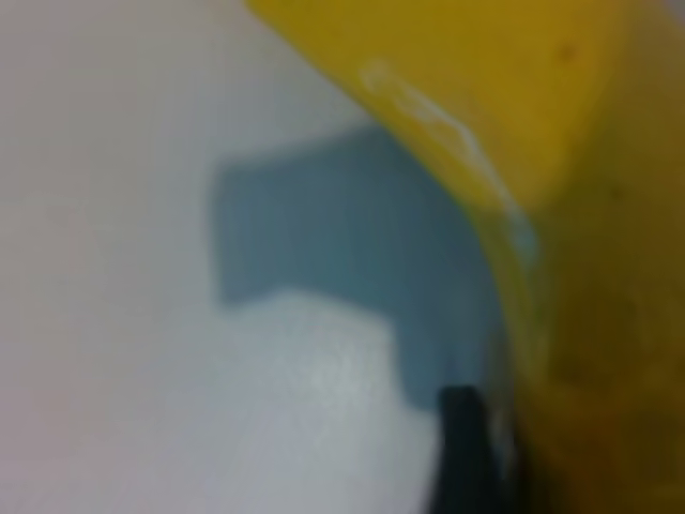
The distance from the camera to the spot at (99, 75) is 15.7 cm.
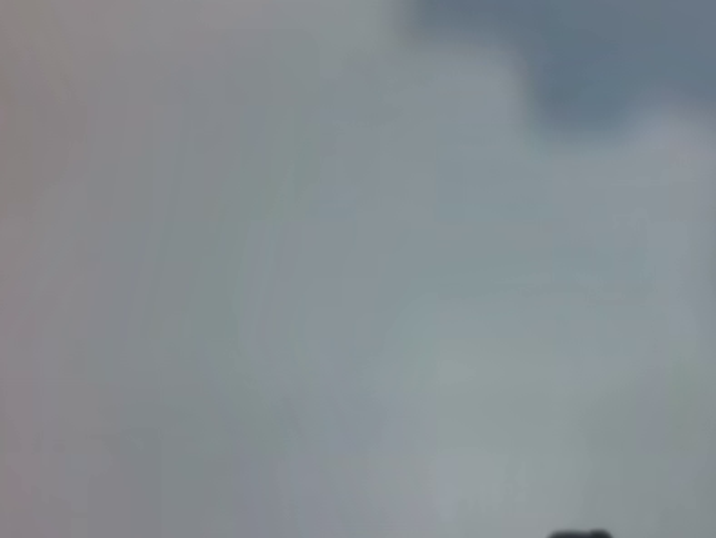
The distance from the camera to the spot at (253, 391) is 33.4 cm.
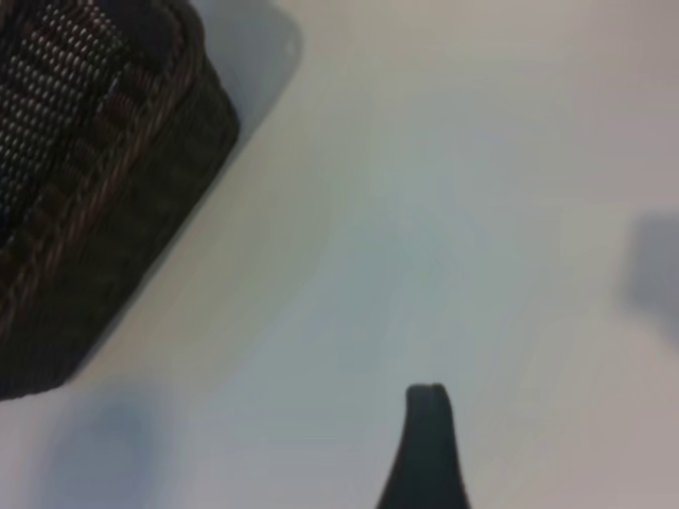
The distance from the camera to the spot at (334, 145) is 40.3 cm.
